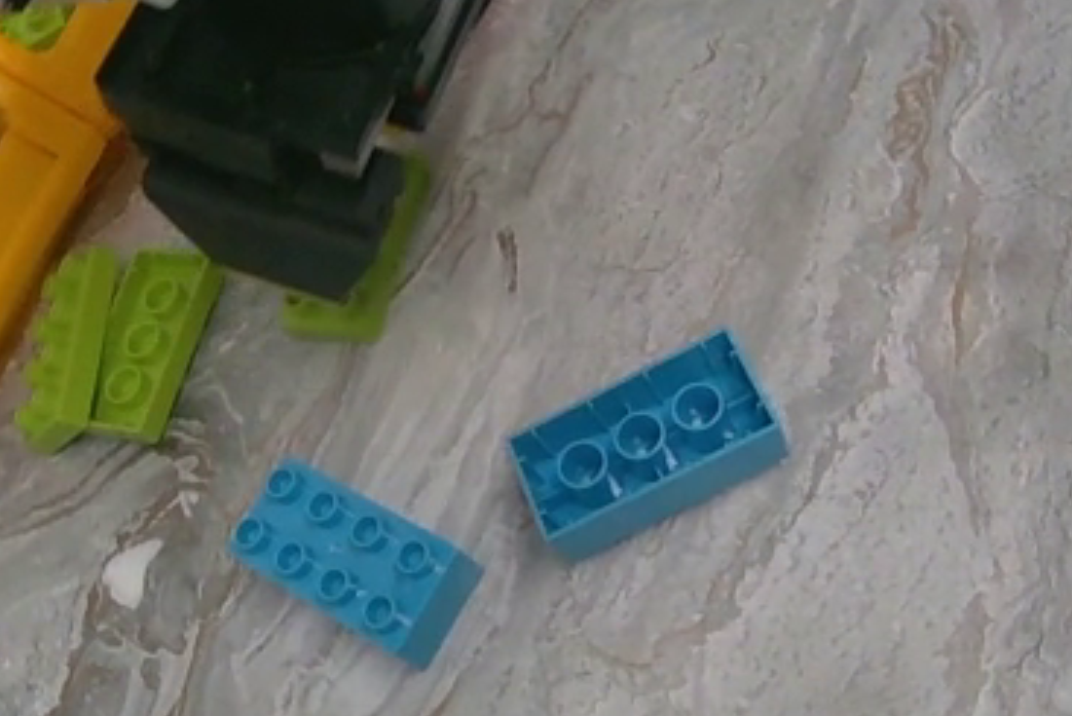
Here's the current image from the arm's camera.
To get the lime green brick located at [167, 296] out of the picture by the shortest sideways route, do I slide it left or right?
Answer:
left
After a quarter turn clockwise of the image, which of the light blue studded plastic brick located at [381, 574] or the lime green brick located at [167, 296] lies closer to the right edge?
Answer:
the lime green brick
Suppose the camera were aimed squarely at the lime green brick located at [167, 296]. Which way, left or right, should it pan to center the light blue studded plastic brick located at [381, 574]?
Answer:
right
